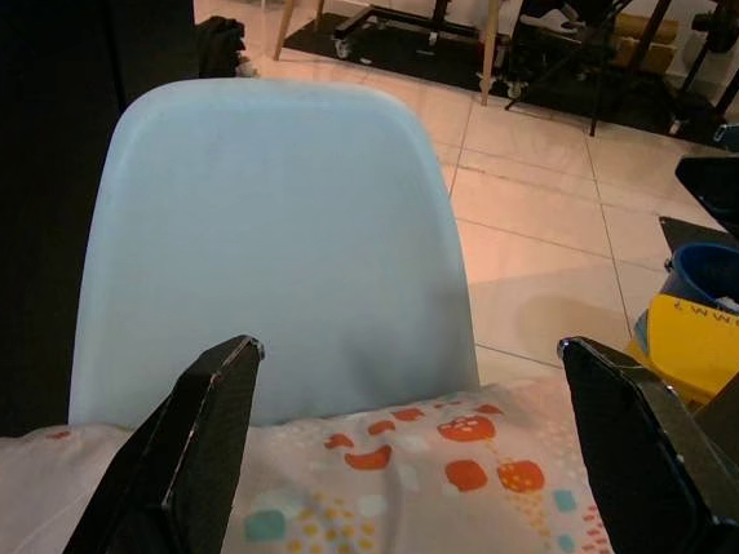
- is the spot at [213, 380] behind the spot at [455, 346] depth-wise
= No
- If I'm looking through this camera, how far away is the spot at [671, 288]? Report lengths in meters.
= 1.123
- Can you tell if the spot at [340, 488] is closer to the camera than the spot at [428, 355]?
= Yes
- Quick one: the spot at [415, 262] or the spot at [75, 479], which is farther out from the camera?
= spot at [415, 262]
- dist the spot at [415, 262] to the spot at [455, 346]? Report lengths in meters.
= 0.088
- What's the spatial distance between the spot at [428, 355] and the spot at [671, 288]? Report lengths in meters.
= 0.873
